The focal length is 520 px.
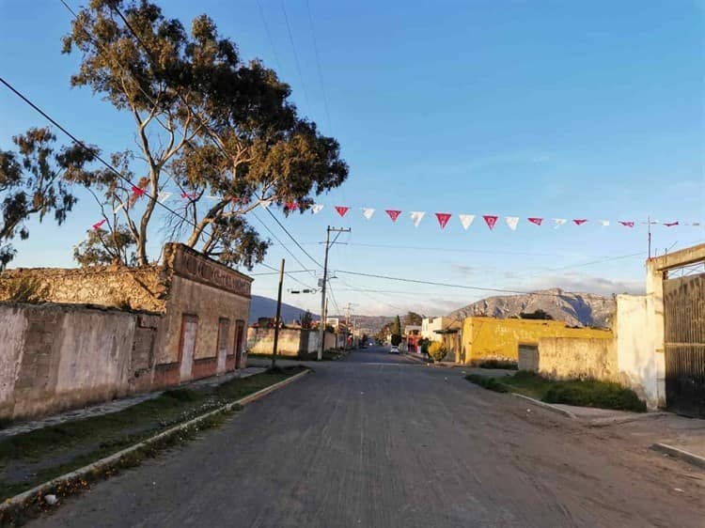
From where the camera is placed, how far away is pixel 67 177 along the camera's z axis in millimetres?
28547

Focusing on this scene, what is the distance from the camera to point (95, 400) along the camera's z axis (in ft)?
42.4

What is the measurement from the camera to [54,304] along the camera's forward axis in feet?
37.3

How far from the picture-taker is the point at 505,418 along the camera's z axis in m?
13.9

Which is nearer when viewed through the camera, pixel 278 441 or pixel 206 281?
pixel 278 441

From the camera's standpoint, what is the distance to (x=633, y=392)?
1584 cm

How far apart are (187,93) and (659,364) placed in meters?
21.9

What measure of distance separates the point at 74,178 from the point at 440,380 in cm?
2265

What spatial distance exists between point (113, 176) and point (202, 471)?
25.3 metres

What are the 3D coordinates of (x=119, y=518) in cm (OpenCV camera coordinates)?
(-228, 249, 512)

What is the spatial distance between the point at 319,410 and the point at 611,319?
33.9 feet

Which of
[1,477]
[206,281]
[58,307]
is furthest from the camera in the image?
[206,281]

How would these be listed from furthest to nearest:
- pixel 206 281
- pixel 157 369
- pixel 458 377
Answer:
pixel 458 377 > pixel 206 281 > pixel 157 369

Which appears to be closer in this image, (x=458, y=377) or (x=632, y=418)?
(x=632, y=418)

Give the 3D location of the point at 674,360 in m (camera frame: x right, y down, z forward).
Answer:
(8.78, 2.63, 14.24)

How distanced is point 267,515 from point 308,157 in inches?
821

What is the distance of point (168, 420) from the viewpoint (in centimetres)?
1100

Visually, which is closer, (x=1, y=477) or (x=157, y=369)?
(x=1, y=477)

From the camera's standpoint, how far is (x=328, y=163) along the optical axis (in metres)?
27.9

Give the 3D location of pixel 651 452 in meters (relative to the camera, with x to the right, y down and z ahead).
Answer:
(5.78, 3.64, 10.08)

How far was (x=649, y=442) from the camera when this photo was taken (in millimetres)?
10969

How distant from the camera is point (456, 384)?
25.3 meters

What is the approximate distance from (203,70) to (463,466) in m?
21.3
